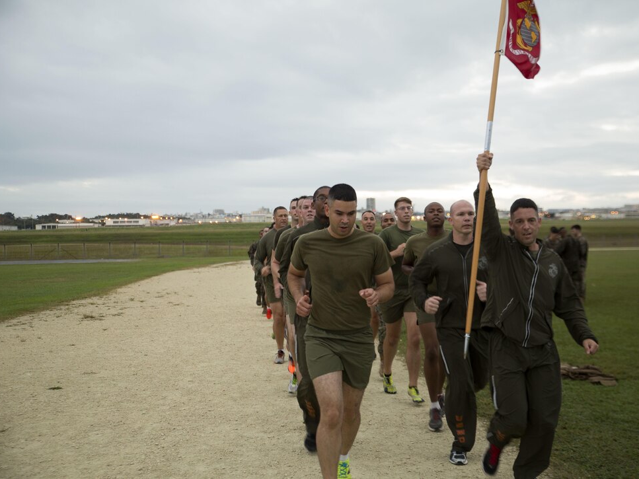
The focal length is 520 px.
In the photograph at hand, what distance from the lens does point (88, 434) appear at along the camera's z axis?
5794mm

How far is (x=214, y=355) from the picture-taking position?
9825 mm

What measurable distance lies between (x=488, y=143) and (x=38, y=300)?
17.1 meters

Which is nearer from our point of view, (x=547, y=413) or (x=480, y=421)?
(x=547, y=413)

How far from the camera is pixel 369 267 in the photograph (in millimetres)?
4636

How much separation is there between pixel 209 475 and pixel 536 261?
3.47m

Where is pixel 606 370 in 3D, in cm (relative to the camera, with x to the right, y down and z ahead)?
(483, 221, 859)

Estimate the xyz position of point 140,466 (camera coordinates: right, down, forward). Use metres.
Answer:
(-1.69, 2.15, 4.94)

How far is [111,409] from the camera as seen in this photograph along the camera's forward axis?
21.9 feet

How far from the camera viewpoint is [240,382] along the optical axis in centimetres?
803

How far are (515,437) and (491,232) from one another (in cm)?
172

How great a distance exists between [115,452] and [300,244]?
2.88 meters

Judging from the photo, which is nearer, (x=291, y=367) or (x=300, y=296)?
(x=300, y=296)

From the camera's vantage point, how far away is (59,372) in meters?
8.58

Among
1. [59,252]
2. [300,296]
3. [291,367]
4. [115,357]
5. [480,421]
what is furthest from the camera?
[59,252]

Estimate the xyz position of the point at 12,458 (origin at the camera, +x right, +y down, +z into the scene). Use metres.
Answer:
(-3.01, 2.15, 5.15)

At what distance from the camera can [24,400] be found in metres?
7.11

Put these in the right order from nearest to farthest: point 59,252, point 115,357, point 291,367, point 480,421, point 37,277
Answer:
point 480,421 < point 291,367 < point 115,357 < point 37,277 < point 59,252

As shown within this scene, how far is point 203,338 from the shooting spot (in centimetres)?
1147

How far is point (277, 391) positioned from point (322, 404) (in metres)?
3.44

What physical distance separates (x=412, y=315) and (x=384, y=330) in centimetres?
114

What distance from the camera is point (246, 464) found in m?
4.99

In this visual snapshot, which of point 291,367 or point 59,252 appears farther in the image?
point 59,252
